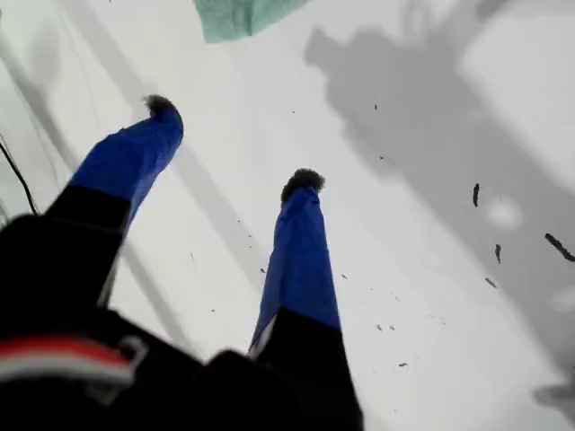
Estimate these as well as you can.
[request] Identify the one closer to the camera: point x=39, y=19 or the tshirt at x=238, y=17.
[reply] tshirt at x=238, y=17
[request] Identify the one closer to the camera: point x=498, y=80 or point x=460, y=416.
[reply] point x=498, y=80
[request] Identify the one closer to the camera: point x=534, y=39 or point x=508, y=301.
[reply] point x=534, y=39
[request] Identify the one closer to the camera: point x=204, y=218 or point x=347, y=275.
[reply] point x=347, y=275
[request] Estimate the true distance between the tshirt at x=238, y=17 and point x=534, y=39. [m] Digits only.
[reply] 0.152
[request] Give an estimate of the distance between point x=347, y=275 and point x=508, y=301. [m] Digits only.
[reply] 0.090
